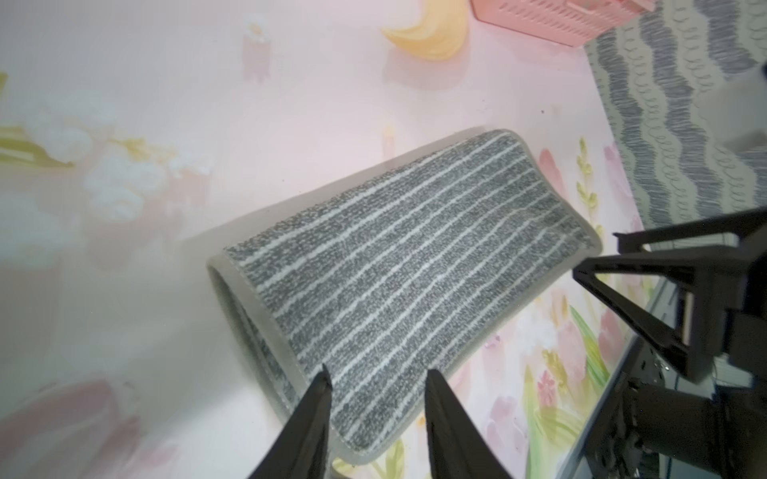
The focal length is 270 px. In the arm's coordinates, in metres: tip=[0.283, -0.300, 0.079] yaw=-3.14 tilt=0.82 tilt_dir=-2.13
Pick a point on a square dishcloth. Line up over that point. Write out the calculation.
Square dishcloth: pixel (414, 270)
Spot straight below the gripper: (328, 354)
Offset right in the image: about 0.057 m
Offset up in the image: about 0.044 m
Image right, in the arm's axes = (cos(yaw), sin(yaw)) = (cos(-3.14), sin(-3.14)) = (-1.000, -0.002)
Image up, in the arm's axes = (-sin(yaw), cos(yaw)) = (0.002, -1.000)
Move = offset right * image right + offset up * image up = 0.057 * (-1.000, -0.002) + 0.044 * (0.002, -1.000) = (-0.057, -0.044) m
New position = tip + move = (0.283, -0.300) + (-0.057, -0.044) = (0.226, -0.344) m
Length of the move = sqrt((-0.057)^2 + (-0.044)^2) = 0.072 m
Lined up to begin with (within 0.02 m)? 0.072 >= 0.02, so no
